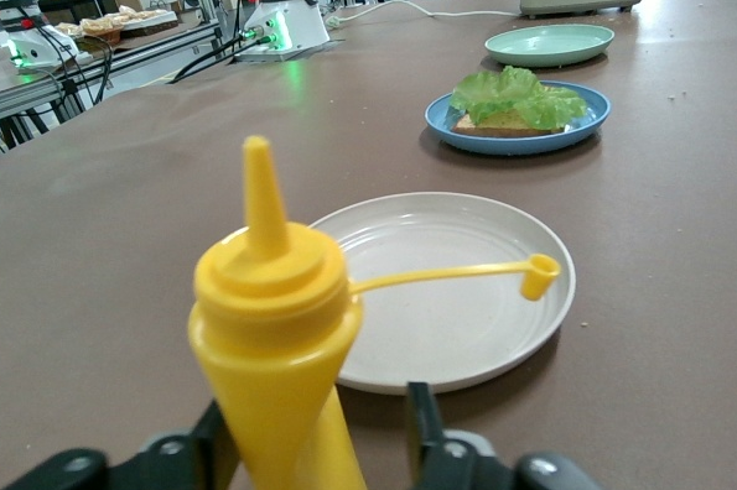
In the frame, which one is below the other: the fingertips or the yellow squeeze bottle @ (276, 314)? the fingertips
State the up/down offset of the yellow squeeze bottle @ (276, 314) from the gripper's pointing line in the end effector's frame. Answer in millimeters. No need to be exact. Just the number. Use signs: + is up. 51
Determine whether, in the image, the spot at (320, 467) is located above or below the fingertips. below
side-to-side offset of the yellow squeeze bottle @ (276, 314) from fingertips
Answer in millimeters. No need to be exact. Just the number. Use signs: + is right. -6
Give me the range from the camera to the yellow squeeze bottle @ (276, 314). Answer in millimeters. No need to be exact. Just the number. 93
